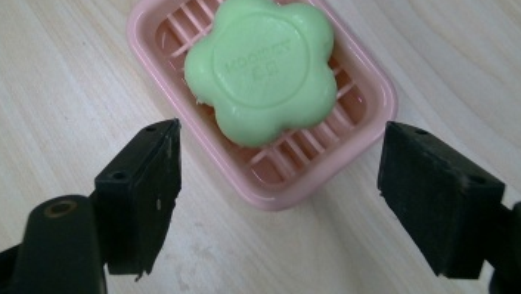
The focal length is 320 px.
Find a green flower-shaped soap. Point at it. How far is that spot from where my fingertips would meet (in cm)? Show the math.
Where the fingertips would meet: at (274, 135), depth ~ 11.2 cm
Green flower-shaped soap: at (261, 76), depth ~ 12.5 cm
Forward = object depth - fingertip depth = 12.5 - 11.2 = 1.3 cm
Right of the fingertips ~ -0.4 cm
Down from the fingertips ~ -2.2 cm
Total distance = sqrt(forward**2 + right**2 + down**2) = sqrt(1.3**2 + (-0.4)**2 + (-2.2)**2) = 2.6 cm
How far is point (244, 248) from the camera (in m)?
0.170
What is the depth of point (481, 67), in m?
0.167
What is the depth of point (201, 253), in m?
0.172
